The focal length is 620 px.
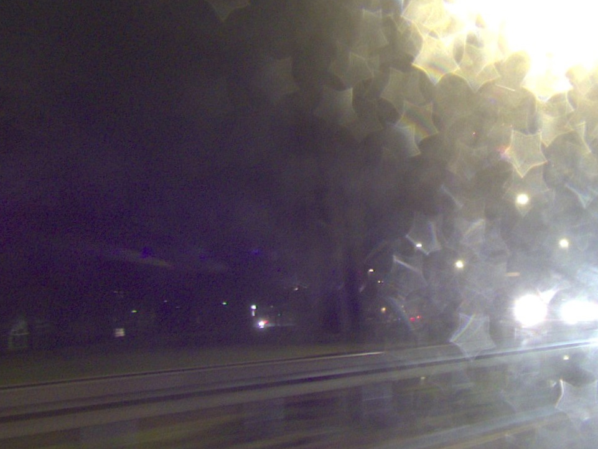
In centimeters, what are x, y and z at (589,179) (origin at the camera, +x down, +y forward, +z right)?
(-85, 1103, 545)

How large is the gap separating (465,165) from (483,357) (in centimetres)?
323

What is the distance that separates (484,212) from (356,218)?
1424cm

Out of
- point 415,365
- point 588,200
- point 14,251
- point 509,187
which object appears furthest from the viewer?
point 14,251

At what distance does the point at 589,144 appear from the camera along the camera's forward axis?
11.1m

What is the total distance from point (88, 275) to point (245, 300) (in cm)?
2284

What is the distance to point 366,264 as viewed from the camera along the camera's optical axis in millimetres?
23075

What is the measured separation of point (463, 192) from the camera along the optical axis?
9.14 m

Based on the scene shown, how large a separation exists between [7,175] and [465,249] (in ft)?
220

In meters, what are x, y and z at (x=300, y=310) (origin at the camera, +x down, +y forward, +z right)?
(2.82, 21.26, 0.10)

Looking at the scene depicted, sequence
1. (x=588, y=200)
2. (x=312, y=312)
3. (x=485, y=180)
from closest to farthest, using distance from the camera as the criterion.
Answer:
(x=485, y=180)
(x=588, y=200)
(x=312, y=312)

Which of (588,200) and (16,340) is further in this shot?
(16,340)

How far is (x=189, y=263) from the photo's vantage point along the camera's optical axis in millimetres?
67454

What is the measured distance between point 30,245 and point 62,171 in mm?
22152

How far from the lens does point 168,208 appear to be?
67117mm

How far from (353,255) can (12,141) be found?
5968cm

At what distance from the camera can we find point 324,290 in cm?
2082

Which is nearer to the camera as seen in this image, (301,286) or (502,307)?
(301,286)

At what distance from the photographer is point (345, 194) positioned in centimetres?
2285

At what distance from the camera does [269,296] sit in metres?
77.7

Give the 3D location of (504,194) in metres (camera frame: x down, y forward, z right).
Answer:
(-0.41, 8.14, 2.80)

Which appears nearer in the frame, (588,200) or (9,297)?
(588,200)

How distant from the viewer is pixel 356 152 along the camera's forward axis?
77.7 feet
